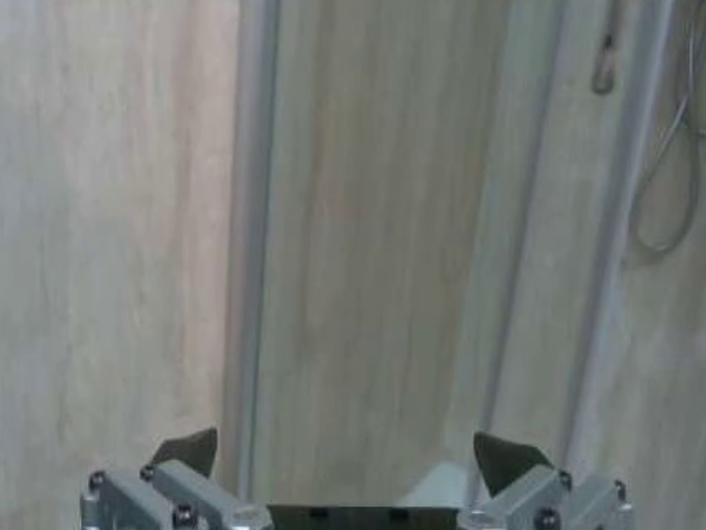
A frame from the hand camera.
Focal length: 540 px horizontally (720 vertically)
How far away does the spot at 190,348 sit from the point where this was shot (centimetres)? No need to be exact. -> Somewhere near 67 cm.
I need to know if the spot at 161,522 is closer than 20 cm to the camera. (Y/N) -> Y.
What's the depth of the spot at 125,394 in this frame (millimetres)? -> The spot at 125,394 sits about 609 mm away.
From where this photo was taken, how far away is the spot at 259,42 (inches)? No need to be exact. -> 24 in, roughly.
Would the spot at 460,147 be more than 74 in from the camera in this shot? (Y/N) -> N.
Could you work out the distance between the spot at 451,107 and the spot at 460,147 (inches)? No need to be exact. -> About 4 in apart.
